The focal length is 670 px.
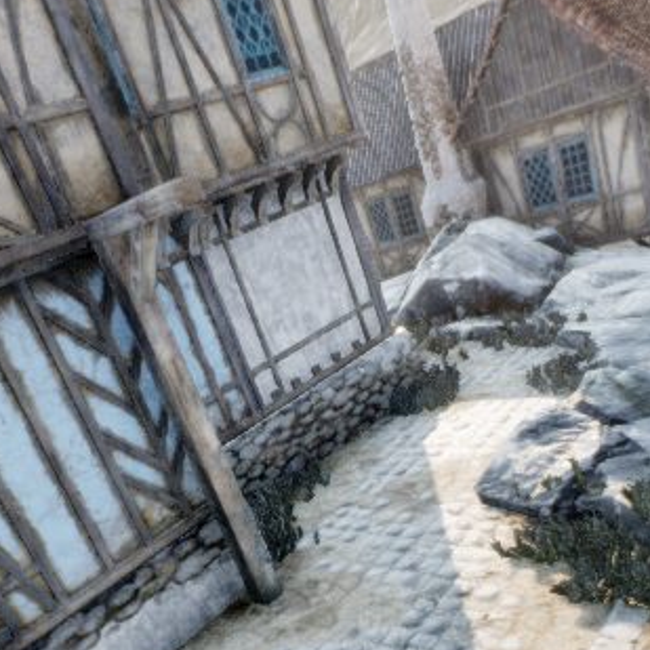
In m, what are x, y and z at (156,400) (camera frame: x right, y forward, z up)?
(-1.69, 6.59, -0.78)

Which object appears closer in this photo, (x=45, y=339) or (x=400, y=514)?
(x=45, y=339)

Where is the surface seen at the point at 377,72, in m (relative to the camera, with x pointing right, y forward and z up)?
(1.46, 21.51, 7.19)

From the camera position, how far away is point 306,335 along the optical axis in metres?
10.1

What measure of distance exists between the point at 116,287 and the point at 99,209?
0.73 m

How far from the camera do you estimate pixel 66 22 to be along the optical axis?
614 cm

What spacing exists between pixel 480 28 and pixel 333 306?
1183cm

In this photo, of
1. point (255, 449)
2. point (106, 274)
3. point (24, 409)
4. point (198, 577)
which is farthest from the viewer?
point (255, 449)

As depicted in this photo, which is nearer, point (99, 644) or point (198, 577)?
point (99, 644)

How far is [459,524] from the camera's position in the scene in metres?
7.00

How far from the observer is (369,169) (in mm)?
20329

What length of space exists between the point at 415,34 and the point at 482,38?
8.49 feet

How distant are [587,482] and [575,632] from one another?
177 centimetres

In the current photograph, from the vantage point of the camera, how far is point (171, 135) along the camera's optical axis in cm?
813

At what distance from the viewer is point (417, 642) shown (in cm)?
542

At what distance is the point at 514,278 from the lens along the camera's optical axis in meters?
13.5

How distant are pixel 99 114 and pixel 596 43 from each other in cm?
1210

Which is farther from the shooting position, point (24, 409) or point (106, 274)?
point (106, 274)

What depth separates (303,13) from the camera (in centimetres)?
979

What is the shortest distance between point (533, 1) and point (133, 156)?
12.2 meters

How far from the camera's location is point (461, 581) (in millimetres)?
6046

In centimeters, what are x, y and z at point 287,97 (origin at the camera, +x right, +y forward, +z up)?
(-53, 945, 288)

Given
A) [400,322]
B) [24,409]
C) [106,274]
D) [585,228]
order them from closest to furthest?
[24,409] < [106,274] < [400,322] < [585,228]
